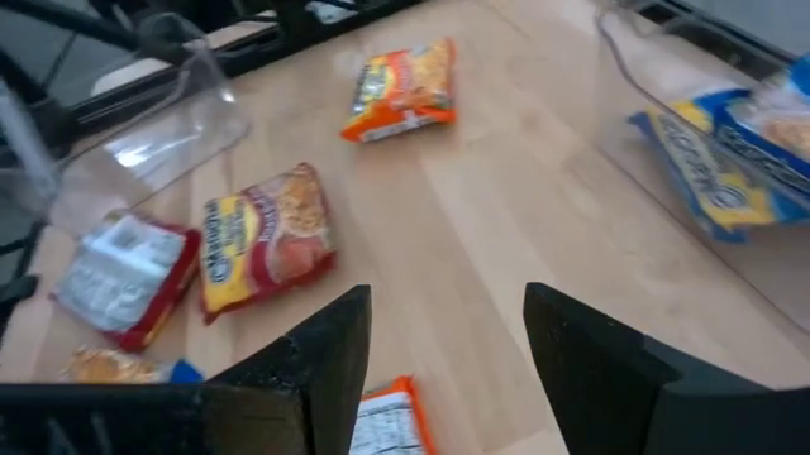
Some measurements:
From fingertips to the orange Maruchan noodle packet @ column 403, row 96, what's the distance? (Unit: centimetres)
31.7 centimetres.
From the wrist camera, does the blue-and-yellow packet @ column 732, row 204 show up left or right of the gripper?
Right.
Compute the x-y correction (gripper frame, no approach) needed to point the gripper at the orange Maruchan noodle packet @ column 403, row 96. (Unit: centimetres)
Left 1.5 centimetres, up 3.7 centimetres.
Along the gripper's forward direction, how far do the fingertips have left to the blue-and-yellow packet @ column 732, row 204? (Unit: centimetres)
14.8 centimetres.
